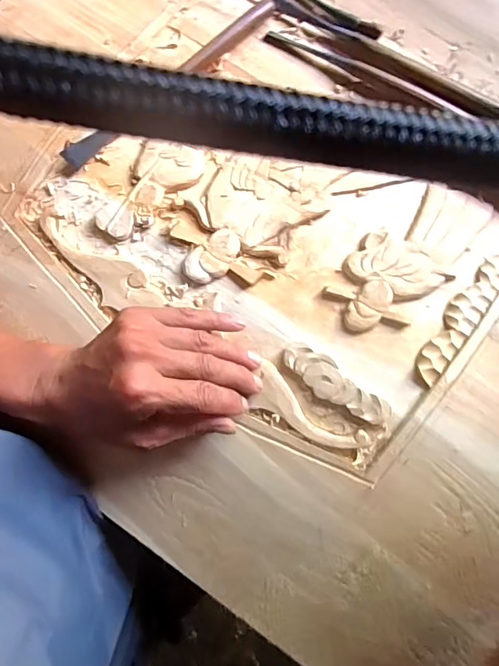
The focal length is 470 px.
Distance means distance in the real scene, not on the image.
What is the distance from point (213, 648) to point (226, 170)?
0.830 metres

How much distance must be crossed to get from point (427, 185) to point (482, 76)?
0.127 metres

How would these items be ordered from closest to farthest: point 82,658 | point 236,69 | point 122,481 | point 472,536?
point 82,658
point 472,536
point 122,481
point 236,69

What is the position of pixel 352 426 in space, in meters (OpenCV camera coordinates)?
(0.083, 0.074, 0.378)

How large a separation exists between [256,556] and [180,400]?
0.519 ft

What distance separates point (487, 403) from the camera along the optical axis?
1.219ft

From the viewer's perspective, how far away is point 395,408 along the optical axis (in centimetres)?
37.9

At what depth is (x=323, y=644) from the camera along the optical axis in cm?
38.4

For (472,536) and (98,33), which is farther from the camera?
(98,33)

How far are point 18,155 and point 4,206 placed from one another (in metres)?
0.048

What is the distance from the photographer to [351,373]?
38.3 cm

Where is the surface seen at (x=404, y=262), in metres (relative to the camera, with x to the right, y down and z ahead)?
(0.134, -0.062, 0.395)

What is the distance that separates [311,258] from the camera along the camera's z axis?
1.316 feet

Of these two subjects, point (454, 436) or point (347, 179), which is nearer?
point (454, 436)

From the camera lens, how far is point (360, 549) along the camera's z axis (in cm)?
37.1

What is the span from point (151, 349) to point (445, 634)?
30.7 centimetres

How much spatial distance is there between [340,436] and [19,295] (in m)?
0.295

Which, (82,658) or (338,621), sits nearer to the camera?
(82,658)

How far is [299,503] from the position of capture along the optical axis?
37.6cm

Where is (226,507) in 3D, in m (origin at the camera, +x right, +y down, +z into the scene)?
(-0.018, 0.139, 0.387)

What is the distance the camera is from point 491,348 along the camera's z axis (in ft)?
1.244

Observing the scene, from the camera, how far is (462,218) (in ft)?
1.369

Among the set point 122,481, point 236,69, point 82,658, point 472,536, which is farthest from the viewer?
point 236,69
